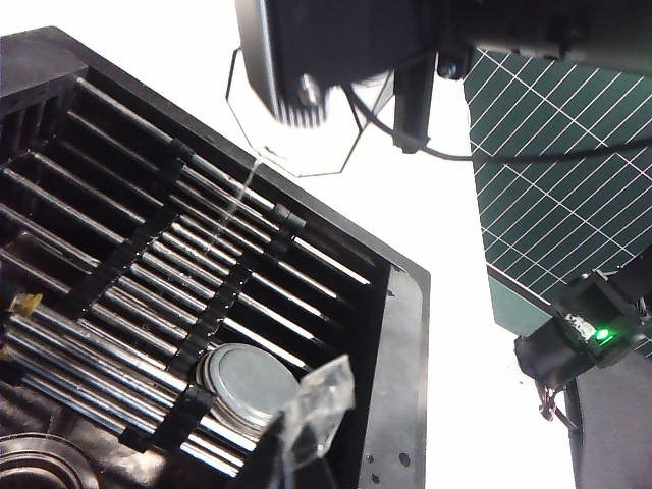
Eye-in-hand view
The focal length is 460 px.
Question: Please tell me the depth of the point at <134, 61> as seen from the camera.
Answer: 16.9 inches

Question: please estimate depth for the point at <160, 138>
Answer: 15.1 inches

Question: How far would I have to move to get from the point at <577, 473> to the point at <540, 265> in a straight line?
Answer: 77.5 inches

